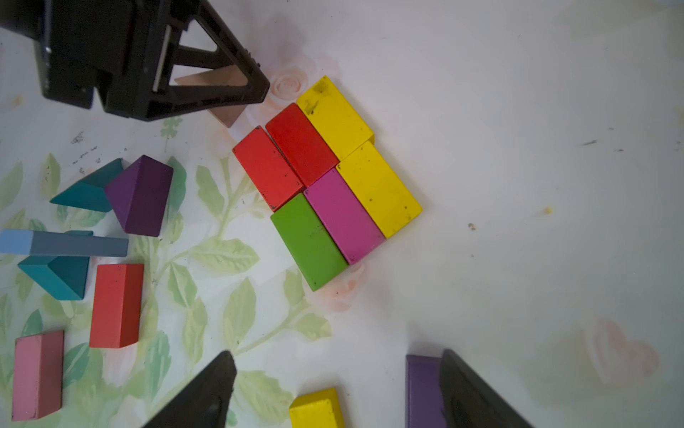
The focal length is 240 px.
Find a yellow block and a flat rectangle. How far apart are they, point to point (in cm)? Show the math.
Yellow block: pixel (314, 407), depth ≈ 15.3 cm
Flat rectangle: pixel (325, 178), depth ≈ 17.2 cm
Difference across the image ≈ 14.0 cm
Depth difference = 17.2 - 15.3 = 1.9 cm
Distance = sqrt(difference across the image^2 + depth difference^2) = sqrt(14.0^2 + 1.9^2) = 14.1 cm
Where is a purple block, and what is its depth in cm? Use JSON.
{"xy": [422, 388], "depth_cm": 14.4}
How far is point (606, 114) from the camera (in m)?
0.160
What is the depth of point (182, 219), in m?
0.205
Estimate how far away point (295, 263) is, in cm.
18.3
